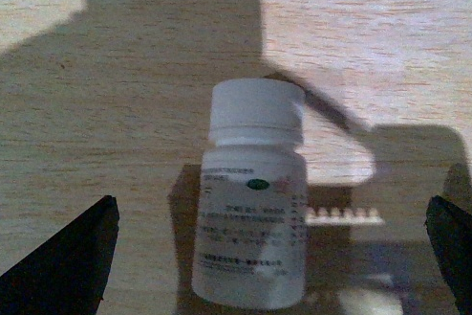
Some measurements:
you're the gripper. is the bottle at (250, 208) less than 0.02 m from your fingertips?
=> yes
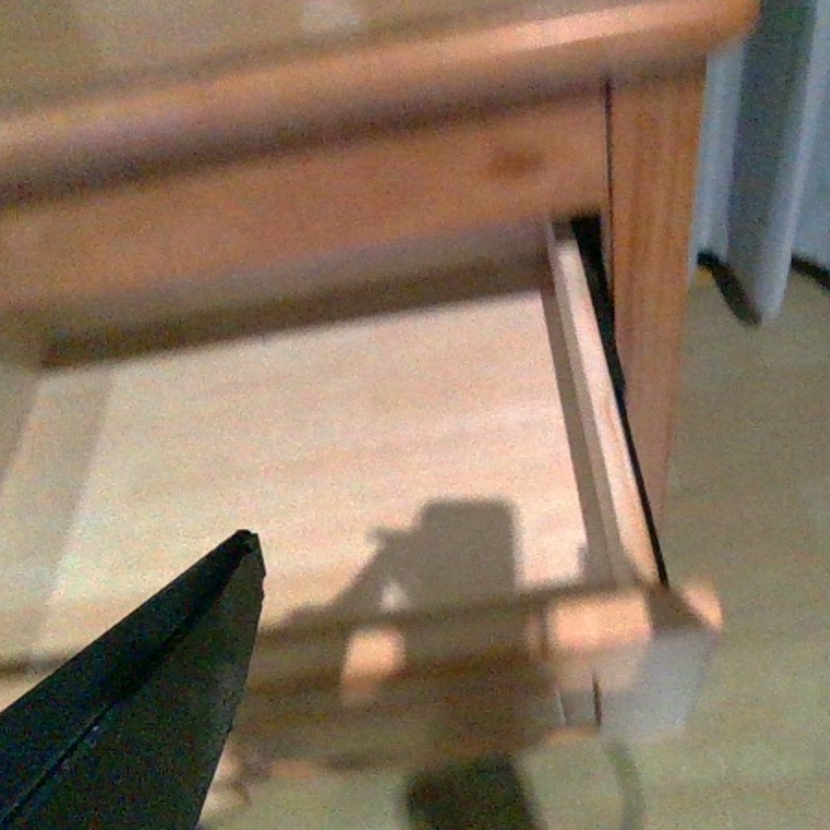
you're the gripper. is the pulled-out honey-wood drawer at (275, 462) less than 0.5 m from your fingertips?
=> yes
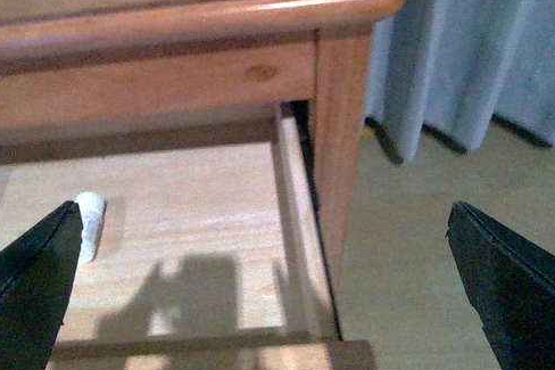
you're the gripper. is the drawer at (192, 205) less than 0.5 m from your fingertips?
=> yes
